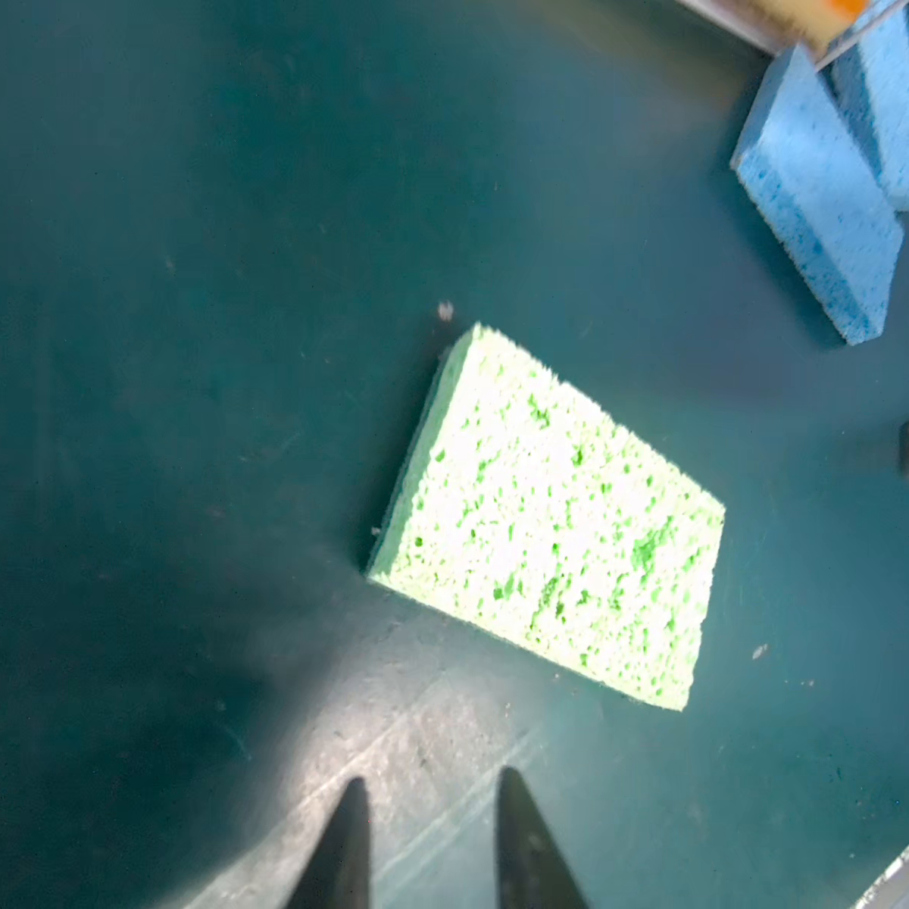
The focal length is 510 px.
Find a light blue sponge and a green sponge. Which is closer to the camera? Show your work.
Light blue sponge: at (876, 73), depth ≈ 27.1 cm
Green sponge: at (552, 535), depth ≈ 14.0 cm
Compare the depths: 14.0 < 27.1
Closer to the camera: green sponge
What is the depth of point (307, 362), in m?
0.13
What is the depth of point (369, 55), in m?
0.14
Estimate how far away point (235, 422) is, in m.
0.12
